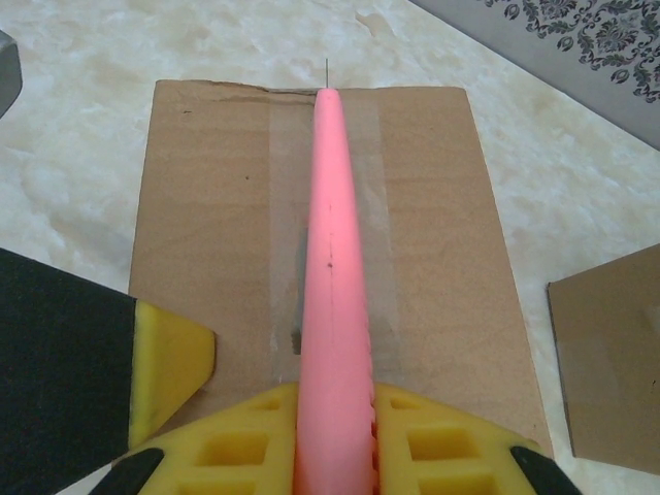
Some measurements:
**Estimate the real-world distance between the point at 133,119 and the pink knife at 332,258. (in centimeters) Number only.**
32.3

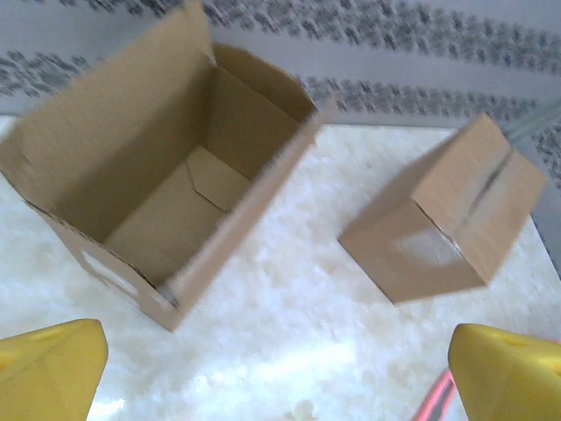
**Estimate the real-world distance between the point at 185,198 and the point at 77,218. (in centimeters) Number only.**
16.7

